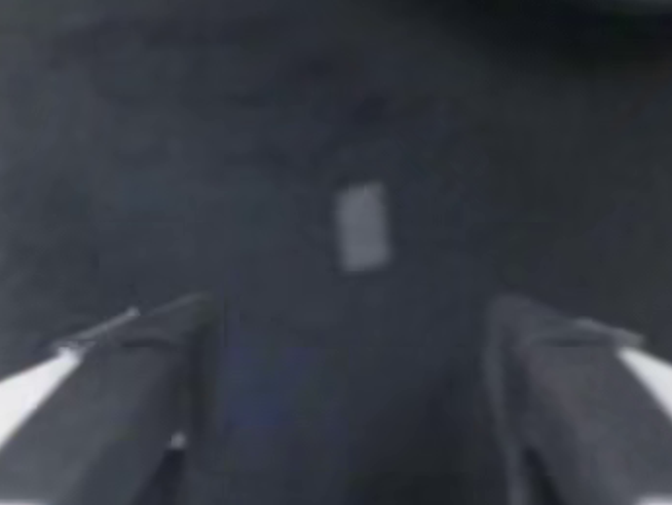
direct distance the spot at pixel (193, 108)–the spot at pixel (404, 492) (m): 0.103
real distance the spot at pixel (254, 422) to the spot at pixel (228, 494) (m): 0.018
viewer distance to the spot at pixel (612, 71) (m): 0.292
the spot at pixel (14, 291) distance from lens (m): 0.293
